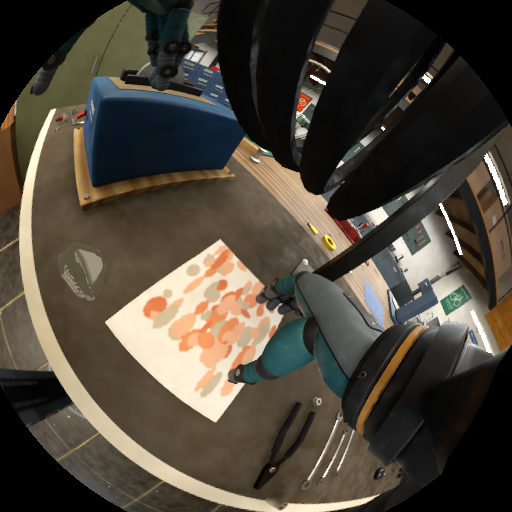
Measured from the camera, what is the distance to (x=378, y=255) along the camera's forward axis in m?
2.972

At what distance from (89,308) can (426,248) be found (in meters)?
5.063

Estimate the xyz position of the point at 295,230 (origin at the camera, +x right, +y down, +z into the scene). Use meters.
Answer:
(0.133, -0.086, 0.568)

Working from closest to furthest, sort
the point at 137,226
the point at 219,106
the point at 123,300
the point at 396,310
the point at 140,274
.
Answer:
the point at 123,300 < the point at 140,274 < the point at 137,226 < the point at 219,106 < the point at 396,310

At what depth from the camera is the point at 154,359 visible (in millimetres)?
165

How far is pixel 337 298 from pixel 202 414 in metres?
0.226

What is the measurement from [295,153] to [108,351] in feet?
1.278

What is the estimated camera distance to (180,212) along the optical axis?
32.4cm

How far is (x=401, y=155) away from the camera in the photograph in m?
0.066

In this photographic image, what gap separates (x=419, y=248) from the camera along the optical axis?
2.829 m

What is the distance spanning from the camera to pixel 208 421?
0.149 meters

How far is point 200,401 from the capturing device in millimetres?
163

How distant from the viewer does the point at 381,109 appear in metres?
0.334

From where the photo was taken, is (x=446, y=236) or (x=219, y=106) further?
(x=446, y=236)

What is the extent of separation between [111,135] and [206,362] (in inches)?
14.70

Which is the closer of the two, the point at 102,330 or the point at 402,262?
the point at 102,330

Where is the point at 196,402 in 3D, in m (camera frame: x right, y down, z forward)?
(-0.078, 0.192, 0.159)

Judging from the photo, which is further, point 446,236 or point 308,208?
point 446,236

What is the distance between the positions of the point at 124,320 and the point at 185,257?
146mm

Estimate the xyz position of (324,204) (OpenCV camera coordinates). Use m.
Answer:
(0.456, -0.343, 1.052)

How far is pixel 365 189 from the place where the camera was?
0.114 metres

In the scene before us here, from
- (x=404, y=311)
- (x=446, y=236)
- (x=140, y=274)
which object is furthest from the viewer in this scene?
(x=446, y=236)

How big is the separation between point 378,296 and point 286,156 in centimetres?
94.3
